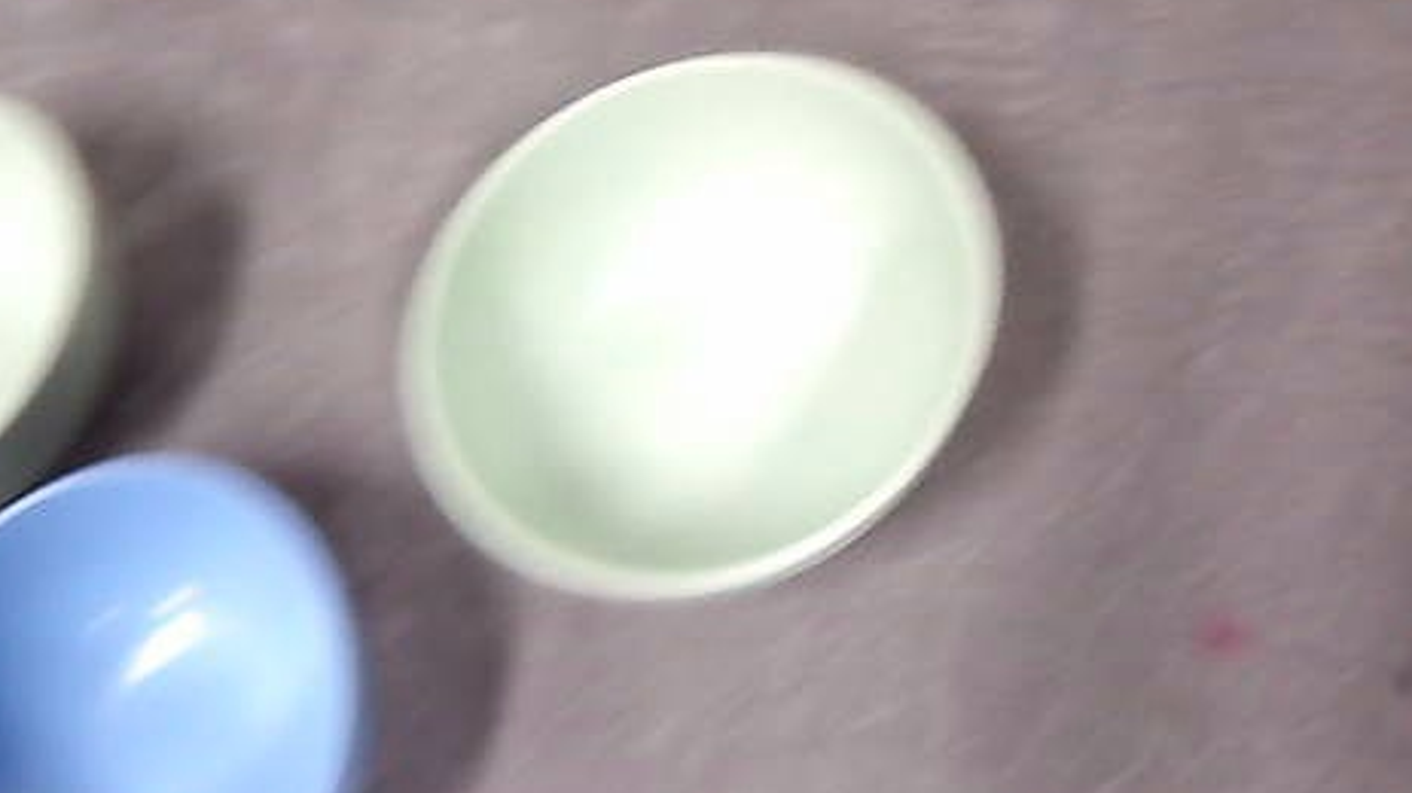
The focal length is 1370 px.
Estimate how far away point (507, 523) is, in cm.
33.1
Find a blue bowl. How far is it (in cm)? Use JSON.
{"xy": [126, 666], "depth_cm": 39.5}
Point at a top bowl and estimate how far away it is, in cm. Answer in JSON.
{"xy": [702, 315], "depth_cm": 37.3}
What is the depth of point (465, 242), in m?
0.355
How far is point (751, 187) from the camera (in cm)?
35.7
